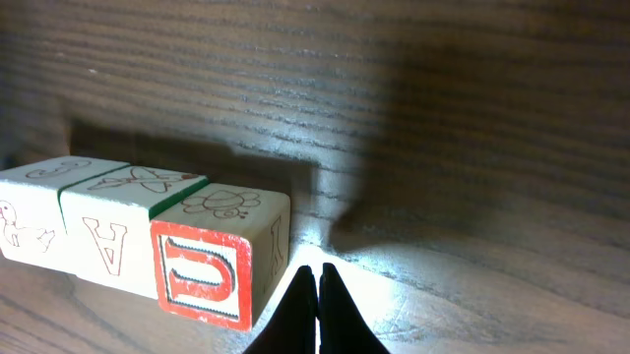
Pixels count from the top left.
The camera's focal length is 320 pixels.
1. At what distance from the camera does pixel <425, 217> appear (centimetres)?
approx. 9.5 cm
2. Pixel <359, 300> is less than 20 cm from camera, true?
yes
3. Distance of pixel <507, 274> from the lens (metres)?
approx. 0.093 m
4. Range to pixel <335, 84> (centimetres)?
approx. 8.9 cm
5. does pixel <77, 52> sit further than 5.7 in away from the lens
no
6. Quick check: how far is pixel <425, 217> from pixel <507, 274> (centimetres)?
approx. 2.9 cm
